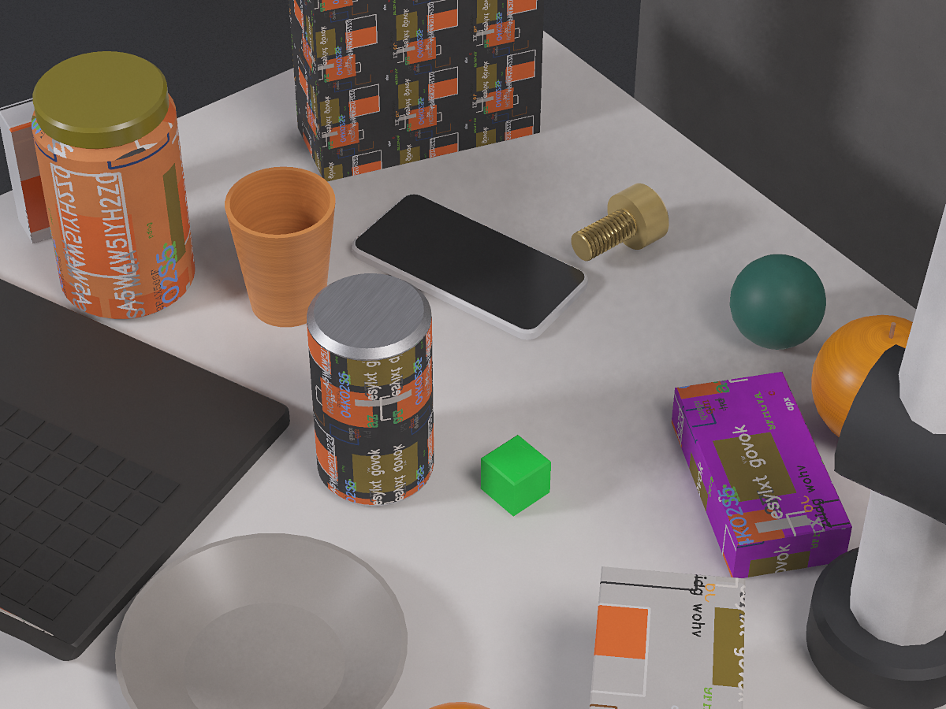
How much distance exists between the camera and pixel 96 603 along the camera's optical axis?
1.09 m

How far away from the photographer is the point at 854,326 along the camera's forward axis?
1.17 m

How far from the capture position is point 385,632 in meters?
1.07

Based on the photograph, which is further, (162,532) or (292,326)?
(292,326)

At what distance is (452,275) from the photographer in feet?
4.21

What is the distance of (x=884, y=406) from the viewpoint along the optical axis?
0.96m

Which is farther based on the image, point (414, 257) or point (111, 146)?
point (414, 257)

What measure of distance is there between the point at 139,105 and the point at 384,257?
195mm

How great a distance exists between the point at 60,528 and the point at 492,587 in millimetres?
237

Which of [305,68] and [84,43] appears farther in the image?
[84,43]

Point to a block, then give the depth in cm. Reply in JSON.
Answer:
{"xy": [515, 475], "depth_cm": 113.9}

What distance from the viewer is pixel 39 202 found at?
1298mm

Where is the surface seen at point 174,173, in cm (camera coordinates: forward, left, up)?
(121.6, 17.4, 10.6)

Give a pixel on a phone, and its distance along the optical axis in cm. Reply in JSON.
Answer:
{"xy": [471, 266], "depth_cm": 129.0}

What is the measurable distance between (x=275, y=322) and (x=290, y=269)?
0.05 m

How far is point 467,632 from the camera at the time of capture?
1.10m

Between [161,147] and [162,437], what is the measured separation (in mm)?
166

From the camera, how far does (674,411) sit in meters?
1.19

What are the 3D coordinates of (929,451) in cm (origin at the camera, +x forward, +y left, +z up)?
(94.9, -20.8, -4.4)
